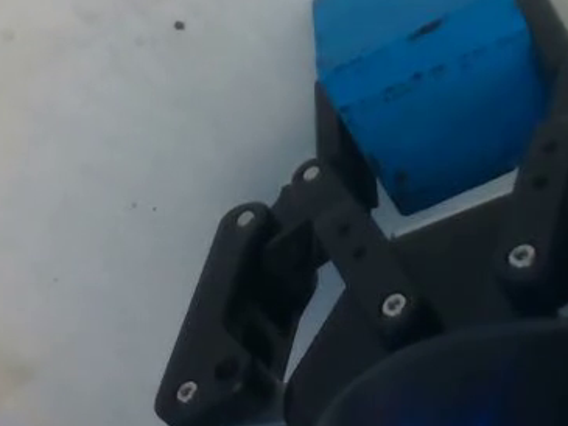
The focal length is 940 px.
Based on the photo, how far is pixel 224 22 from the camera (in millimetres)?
271

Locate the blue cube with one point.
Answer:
(433, 83)

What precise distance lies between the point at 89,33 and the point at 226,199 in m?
0.07

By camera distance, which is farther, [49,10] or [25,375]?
[25,375]

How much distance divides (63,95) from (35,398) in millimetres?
121

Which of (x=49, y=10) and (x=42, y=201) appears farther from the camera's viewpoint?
(x=42, y=201)

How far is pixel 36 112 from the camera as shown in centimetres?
28.5

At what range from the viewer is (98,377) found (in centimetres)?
34.1

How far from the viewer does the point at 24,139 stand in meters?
0.29

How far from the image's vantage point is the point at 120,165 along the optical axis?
0.29m

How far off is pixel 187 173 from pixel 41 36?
5.9 centimetres

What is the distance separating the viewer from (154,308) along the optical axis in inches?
12.81

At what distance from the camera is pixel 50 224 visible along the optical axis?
306mm

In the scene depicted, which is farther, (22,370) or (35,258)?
(22,370)

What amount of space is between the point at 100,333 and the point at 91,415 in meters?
0.04

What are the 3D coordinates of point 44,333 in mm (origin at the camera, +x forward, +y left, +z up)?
(330, 82, -41)

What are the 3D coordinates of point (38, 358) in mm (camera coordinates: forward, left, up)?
(336, 85, -51)

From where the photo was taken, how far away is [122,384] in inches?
13.53
